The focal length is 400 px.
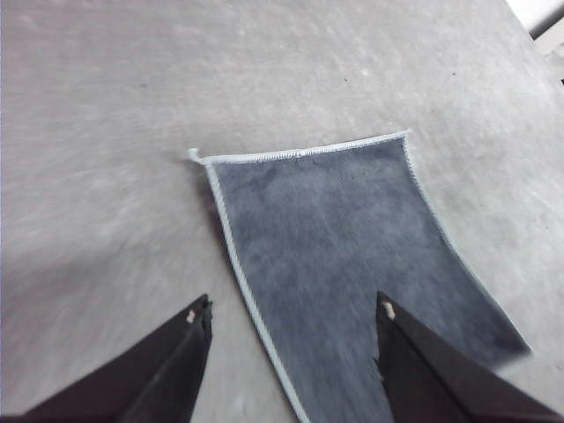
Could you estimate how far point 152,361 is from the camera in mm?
84

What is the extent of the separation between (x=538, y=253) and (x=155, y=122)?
1.539 ft

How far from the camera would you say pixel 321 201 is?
1.175ft

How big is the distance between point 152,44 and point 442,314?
348 millimetres

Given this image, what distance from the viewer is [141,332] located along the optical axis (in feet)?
0.796

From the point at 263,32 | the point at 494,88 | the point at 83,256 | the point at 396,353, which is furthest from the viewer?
the point at 494,88

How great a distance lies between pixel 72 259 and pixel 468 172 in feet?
1.454

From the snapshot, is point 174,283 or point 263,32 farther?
point 263,32

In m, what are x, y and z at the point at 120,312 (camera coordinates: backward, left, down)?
(-0.242, 0.104, 0.061)

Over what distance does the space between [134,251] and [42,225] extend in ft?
0.177

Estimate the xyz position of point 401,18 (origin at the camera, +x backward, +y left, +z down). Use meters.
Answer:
(-0.591, -0.158, -0.283)

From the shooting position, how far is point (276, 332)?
28.1 centimetres

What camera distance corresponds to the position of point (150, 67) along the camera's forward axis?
1.081 ft

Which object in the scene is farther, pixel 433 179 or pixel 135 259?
pixel 433 179

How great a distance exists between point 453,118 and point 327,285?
1.126 feet

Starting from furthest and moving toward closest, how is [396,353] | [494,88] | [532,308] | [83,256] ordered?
[494,88]
[532,308]
[83,256]
[396,353]

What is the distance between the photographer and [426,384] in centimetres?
8.3

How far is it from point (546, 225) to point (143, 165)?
1.702ft

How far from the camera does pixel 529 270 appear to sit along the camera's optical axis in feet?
1.564

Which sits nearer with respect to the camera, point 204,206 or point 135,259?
point 135,259

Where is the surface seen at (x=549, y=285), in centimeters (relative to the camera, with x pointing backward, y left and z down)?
(-48.4, -30.8, 9.1)

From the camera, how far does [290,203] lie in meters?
0.341

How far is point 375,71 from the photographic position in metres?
0.495
